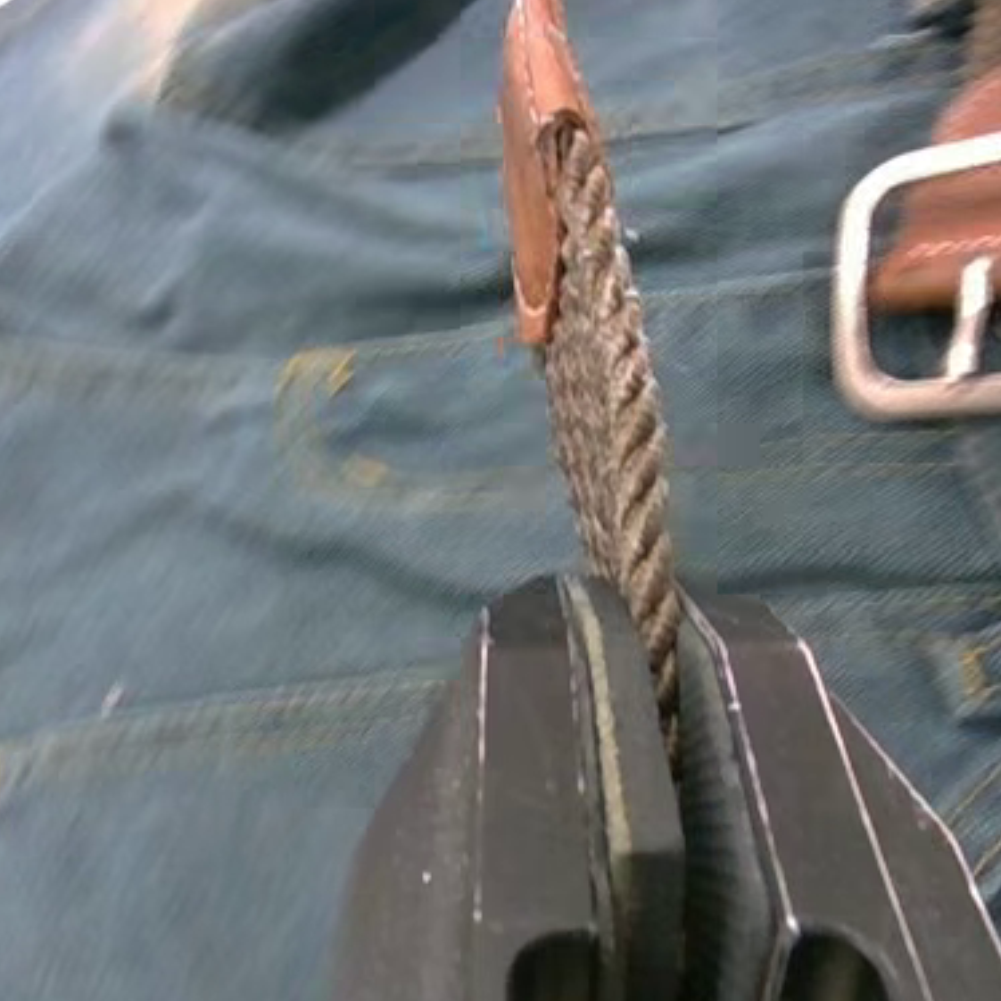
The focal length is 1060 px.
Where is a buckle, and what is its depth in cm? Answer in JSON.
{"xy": [970, 392], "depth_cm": 16.9}
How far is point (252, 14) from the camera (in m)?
0.312
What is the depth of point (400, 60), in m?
0.293
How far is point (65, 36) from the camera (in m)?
0.386
